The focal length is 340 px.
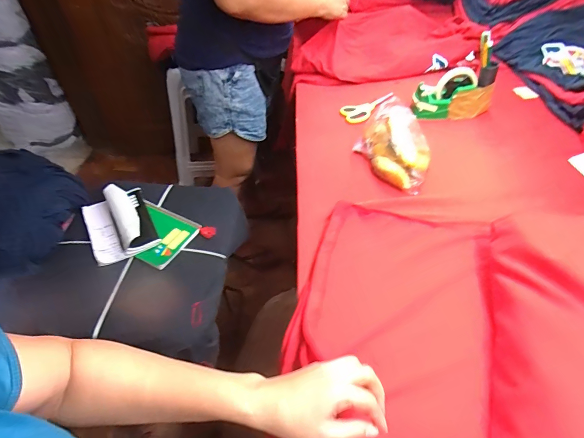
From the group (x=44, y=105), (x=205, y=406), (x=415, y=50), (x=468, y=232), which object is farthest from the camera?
(x=44, y=105)

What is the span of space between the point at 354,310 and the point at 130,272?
0.54 m

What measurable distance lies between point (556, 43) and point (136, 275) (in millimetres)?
1300

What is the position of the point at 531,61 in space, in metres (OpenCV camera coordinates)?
(0.713, -0.468, 1.037)

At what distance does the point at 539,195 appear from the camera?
2.383 ft

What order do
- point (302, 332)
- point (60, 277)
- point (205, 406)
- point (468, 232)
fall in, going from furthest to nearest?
point (60, 277) → point (468, 232) → point (302, 332) → point (205, 406)

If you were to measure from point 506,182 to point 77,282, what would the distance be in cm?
96.1

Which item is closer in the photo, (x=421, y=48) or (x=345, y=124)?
(x=345, y=124)

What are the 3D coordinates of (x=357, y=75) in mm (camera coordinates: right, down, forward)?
(192, -417, 1018)

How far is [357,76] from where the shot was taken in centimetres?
101.8

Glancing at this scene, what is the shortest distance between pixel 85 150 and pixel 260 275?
4.718 ft

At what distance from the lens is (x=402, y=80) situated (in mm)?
1013

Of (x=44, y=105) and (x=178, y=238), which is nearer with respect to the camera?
(x=178, y=238)

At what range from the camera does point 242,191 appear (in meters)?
2.00

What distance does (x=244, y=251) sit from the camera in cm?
166.5

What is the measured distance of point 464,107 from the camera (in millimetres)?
865

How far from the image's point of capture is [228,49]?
0.90m

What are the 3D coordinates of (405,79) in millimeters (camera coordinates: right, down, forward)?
(330, -405, 1017)

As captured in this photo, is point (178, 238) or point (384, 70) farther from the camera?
point (384, 70)

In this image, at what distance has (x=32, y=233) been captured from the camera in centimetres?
76.2

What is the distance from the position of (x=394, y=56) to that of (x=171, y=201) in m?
0.80

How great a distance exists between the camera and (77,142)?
213.2cm

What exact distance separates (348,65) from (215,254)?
2.201 feet
